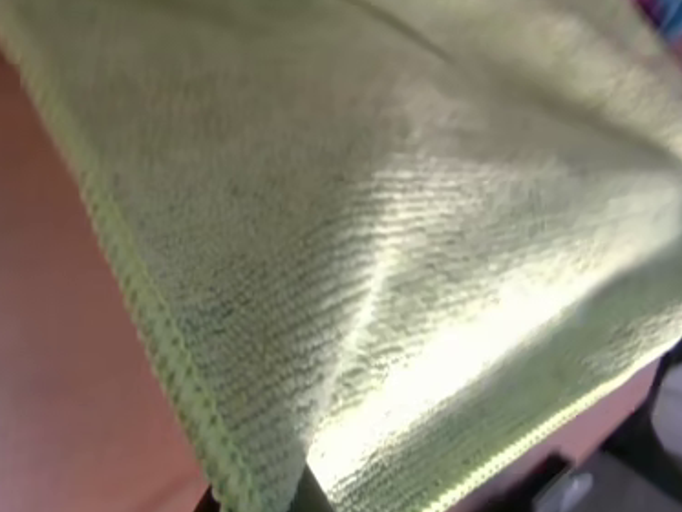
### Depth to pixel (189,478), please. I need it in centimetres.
approximately 23 cm

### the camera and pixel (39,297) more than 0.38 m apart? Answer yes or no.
no

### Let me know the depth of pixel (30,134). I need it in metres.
approximately 0.15 m

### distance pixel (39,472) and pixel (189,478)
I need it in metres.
approximately 0.07 m

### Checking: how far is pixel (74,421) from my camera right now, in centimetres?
approximately 18 cm

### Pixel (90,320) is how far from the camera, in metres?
approximately 0.18 m

